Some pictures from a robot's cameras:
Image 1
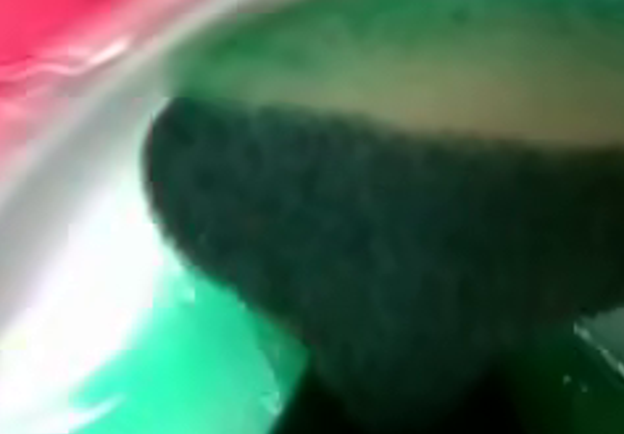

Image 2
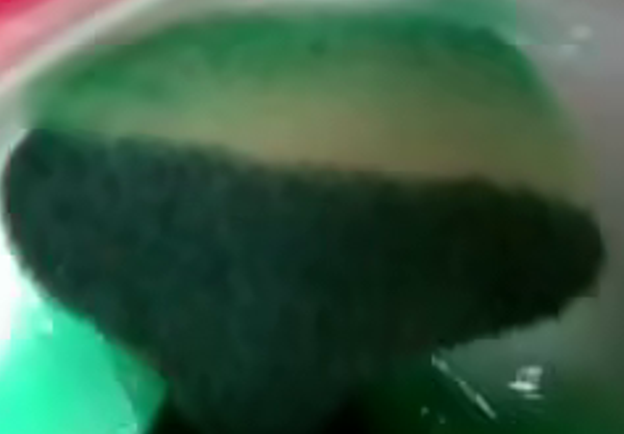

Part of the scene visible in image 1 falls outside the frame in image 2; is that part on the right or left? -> Left
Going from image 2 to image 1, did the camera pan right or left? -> Left
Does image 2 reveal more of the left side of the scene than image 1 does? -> No
